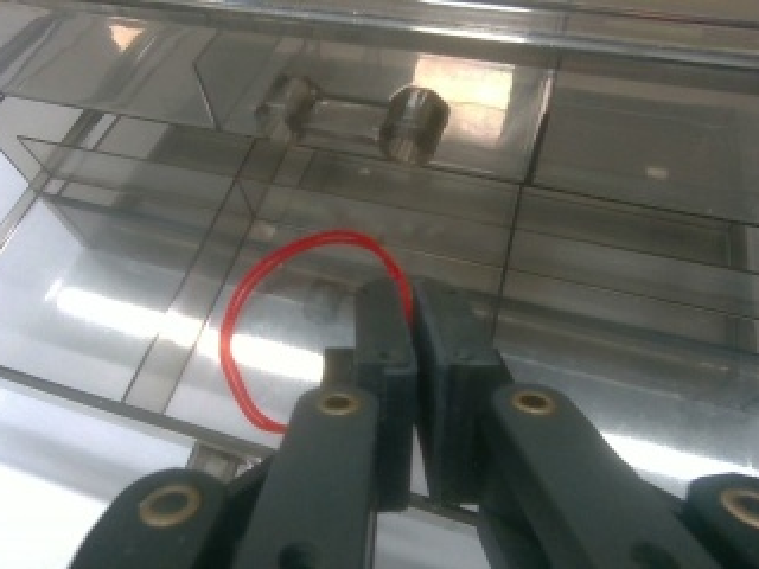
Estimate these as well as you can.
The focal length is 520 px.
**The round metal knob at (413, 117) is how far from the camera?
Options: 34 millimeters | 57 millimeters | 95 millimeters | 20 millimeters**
95 millimeters

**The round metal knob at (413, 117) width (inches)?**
0.4 inches.

